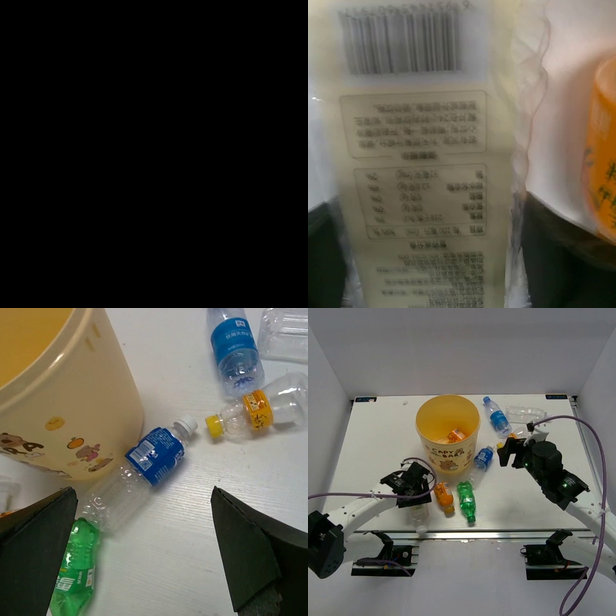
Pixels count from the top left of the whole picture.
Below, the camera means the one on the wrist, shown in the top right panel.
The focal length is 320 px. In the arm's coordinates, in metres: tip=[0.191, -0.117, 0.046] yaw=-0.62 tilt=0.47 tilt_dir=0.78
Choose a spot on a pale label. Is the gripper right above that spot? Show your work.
Pale label: pixel (423, 167)
Spot straight below the gripper: (438, 197)
Error right in the picture ≈ -0.006 m
Error up in the picture ≈ 0.026 m
Picture right, in the arm's axes = (cos(yaw), sin(yaw)) = (cos(-0.62), sin(-0.62)) = (0.814, -0.581)
Picture up, in the arm's axes = (-sin(yaw), cos(yaw)) = (0.581, 0.814)
Move = error right × picture right + error up × picture up = -0.006 × (0.814, -0.581) + 0.026 × (0.581, 0.814) = (0.010, 0.025) m
Target = tip + move = (0.191, -0.117) + (0.010, 0.025) = (0.201, -0.092) m
Distance to move = √(0.010² + 0.025²) = 0.027 m
Lined up (within 0.02 m)? 0.027 ≥ 0.02, so no
